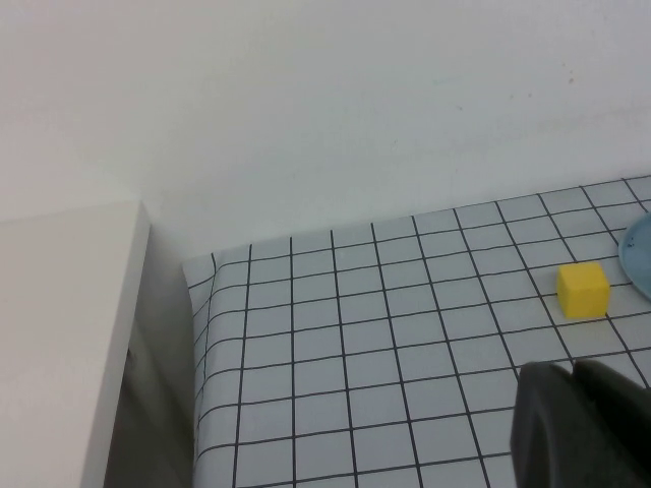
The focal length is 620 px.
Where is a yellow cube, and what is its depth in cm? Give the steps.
Pixel: (582, 284)
Edges: (580, 264), (586, 317)
Size in the image = sqrt((586 - 580)^2 + (317 - 264)^2) = 53 px
Actual size ≈ 5.0 cm
Distance = focal length * actual size / size in the image = 620 * 5.0 / 53 = 58.5 cm
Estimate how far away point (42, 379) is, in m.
0.52
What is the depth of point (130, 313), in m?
0.60
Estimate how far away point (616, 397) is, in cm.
9.8
